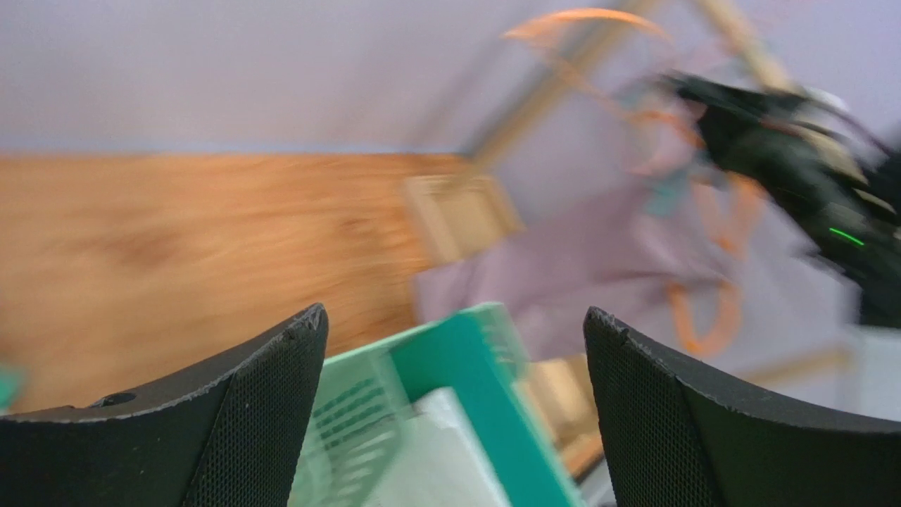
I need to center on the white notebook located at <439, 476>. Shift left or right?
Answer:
Should be left.
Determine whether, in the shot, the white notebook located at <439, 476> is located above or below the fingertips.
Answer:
The white notebook located at <439, 476> appears below the fingertips in the shot.
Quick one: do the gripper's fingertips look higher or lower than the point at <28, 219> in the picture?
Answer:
In the picture, the gripper's fingertips appear lower than the point at <28, 219>.
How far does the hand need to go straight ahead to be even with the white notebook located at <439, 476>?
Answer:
Around 4.1 centimeters to go.
